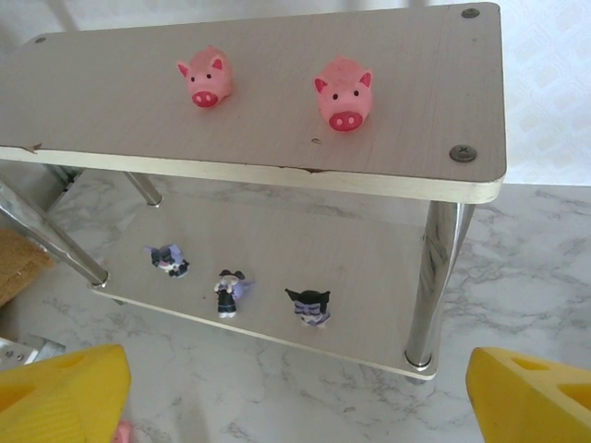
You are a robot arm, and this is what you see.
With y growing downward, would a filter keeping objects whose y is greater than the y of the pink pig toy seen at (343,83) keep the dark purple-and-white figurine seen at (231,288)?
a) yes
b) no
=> a) yes
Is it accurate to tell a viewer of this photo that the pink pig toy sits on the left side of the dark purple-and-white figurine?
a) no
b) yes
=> a) no
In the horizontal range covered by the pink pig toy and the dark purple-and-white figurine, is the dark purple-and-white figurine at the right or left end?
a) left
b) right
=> a) left
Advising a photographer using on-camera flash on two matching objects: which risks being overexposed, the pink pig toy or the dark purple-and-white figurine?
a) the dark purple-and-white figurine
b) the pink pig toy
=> b) the pink pig toy
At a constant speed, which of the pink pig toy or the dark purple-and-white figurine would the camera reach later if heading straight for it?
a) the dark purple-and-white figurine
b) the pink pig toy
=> a) the dark purple-and-white figurine
